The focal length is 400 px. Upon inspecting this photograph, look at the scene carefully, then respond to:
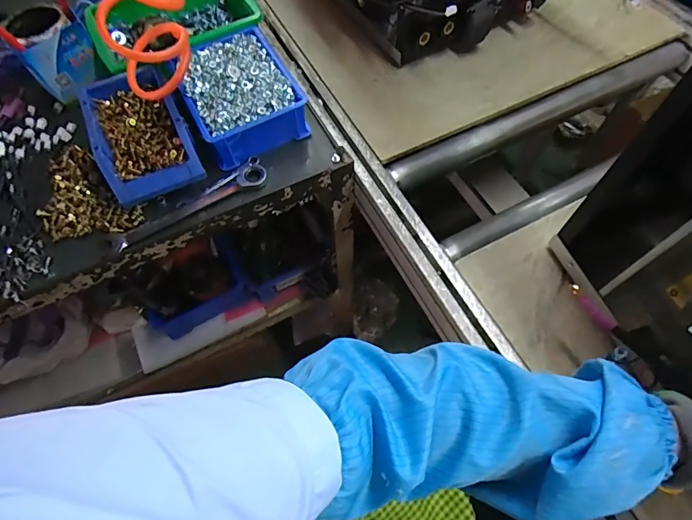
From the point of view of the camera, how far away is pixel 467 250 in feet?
1.735

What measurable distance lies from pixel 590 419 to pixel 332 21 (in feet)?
2.471

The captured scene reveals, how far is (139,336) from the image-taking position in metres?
0.875

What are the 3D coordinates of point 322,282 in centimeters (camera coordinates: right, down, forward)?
(-5.1, 4.8, 85.9)

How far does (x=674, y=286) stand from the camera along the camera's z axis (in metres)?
0.436

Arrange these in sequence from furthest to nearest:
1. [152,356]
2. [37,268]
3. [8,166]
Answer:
1. [152,356]
2. [8,166]
3. [37,268]

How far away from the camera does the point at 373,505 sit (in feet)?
0.892

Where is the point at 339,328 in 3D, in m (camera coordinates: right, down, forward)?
(-0.017, 0.184, 1.092)

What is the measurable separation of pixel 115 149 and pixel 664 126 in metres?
0.586

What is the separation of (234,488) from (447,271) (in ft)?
1.238

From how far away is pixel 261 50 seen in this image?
592 millimetres

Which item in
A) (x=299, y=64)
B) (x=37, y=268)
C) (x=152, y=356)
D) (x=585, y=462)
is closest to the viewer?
(x=585, y=462)

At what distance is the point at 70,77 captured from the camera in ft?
1.977

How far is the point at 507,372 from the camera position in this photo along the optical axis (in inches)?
11.04

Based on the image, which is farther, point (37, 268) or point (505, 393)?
point (37, 268)

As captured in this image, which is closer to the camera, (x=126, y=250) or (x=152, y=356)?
(x=126, y=250)

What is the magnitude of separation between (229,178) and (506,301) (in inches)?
15.45

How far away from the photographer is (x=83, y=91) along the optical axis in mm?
539

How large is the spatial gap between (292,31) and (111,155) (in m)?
0.411

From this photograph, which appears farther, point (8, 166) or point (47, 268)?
point (8, 166)

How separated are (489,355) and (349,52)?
23.69 inches

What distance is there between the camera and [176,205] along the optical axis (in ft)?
1.800

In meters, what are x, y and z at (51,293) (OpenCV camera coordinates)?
(-0.366, 0.041, 0.503)
